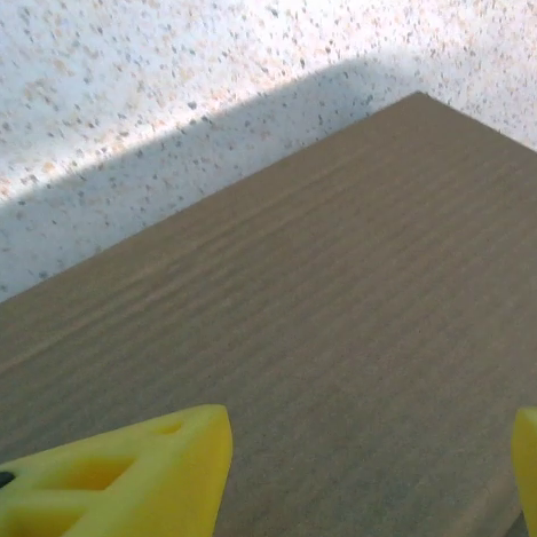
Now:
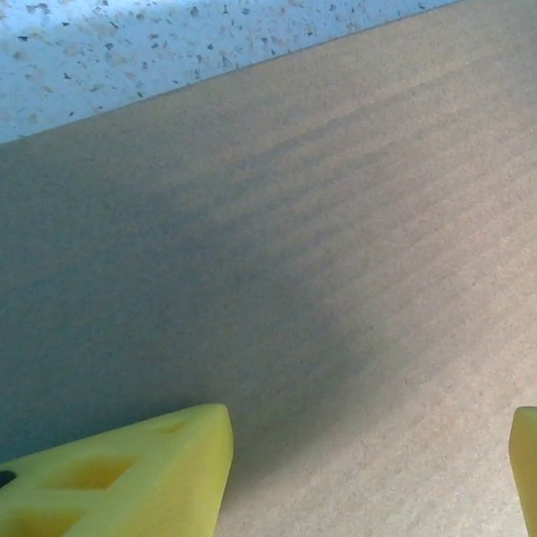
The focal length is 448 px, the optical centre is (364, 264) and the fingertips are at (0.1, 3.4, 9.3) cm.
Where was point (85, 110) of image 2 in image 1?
[70, 244]
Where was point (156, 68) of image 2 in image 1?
[116, 201]
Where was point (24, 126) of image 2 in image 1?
[30, 263]
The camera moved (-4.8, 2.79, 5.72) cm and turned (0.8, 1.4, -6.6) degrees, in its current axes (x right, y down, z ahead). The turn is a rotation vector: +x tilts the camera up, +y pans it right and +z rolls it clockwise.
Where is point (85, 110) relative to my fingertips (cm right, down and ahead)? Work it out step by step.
Match in image 1: (70, 244)
Lens distortion: small
Corrected for the turn = (70, 244) rotated by (-0.8, -1.4, 6.6) degrees = (58, 215)
Disparity in y = 215 - 110 = 105 px
Pixels from centre = 215 - 264 = -49 px
Depth = (focal length × move down - pixels from centre × move ahead) / disparity = (448 × 2.79 - (-49) × 5.72) / 105 = (1249.92 - (-280.28)) / 105 = 1530.2 / 105 = 14.6 cm
Right of the camera = (x - centre x) × depth / focal length = (85 - 364) × 14.6 / 448 = -9.1 cm
Down from the camera = (y - centre y) × depth / focal length = (110 - 264) × 14.6 / 448 = -5.0 cm
Offset = (right, down, depth) - fingertips = (-9.1, -5.0, 14.6) - (0.1, 3.4, 9.3) = (-9.2, -8.4, 5.3) cm
Between the fingers? no
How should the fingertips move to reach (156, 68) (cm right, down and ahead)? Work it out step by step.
Match in image 1: (116, 201)
Lens distortion: small
Corrected for the turn = (116, 201) rotated by (-0.8, -1.4, 6.6) degrees = (111, 178)
Disparity in y = 178 - 68 = 110 px
Pixels from centre = 178 - 264 = -86 px
Depth = (focal length × move down - pixels from centre × move ahead) / disparity = (448 × 2.79 - (-86) × 5.72) / 110 = (1249.92 - (-491.92)) / 110 = 1741.84 / 110 = 15.8 cm
Right of the camera = (x - centre x) × depth / focal length = (156 - 364) × 15.8 / 448 = -7.3 cm
Down from the camera = (y - centre y) × depth / focal length = (68 - 264) × 15.8 / 448 = -6.9 cm
Offset = (right, down, depth) - fingertips = (-7.3, -6.9, 15.8) - (0.1, 3.4, 9.3) = (-7.4, -10.3, 6.5) cm
Between the fingers? no
